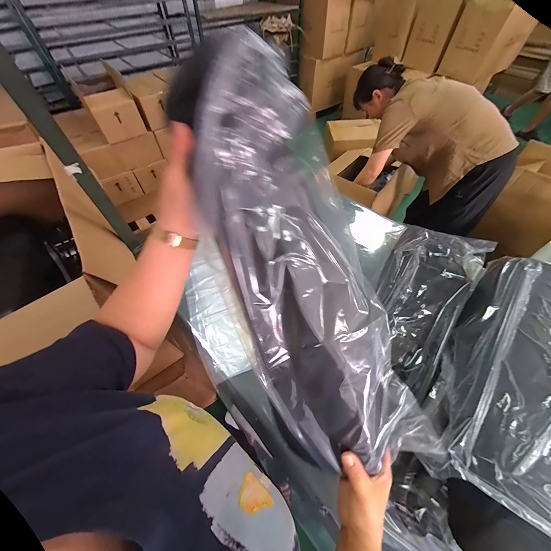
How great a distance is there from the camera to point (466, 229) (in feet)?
3.738

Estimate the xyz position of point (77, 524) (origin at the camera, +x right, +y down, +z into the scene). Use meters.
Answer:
(-0.126, 0.158, 0.151)

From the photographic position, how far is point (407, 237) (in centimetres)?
69.3

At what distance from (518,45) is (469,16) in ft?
1.660

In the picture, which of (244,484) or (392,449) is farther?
(392,449)

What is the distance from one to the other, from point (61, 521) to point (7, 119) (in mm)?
1820

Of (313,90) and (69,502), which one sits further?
(313,90)

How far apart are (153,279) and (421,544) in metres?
0.575

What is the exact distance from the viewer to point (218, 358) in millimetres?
609

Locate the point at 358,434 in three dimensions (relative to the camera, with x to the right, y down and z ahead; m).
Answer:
(0.110, 0.211, 0.315)

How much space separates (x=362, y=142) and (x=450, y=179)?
30.83 inches

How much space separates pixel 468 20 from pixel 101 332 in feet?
8.781

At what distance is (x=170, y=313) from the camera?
360 millimetres

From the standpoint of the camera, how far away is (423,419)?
1.055 feet

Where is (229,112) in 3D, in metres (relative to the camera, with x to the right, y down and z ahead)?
(-0.041, -0.146, 0.214)

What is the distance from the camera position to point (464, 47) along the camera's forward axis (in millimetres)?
1685

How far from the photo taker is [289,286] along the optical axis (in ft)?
0.960

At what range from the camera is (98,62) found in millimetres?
1719

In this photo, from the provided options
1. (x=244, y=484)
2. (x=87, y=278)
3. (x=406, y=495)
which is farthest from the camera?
(x=87, y=278)

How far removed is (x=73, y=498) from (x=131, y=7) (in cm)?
220.3

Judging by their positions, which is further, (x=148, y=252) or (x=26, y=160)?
(x=26, y=160)

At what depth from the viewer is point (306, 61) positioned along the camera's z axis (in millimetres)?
1938

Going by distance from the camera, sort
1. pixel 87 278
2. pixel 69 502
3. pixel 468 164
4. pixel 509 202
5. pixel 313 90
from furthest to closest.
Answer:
pixel 313 90 > pixel 509 202 > pixel 468 164 > pixel 87 278 > pixel 69 502
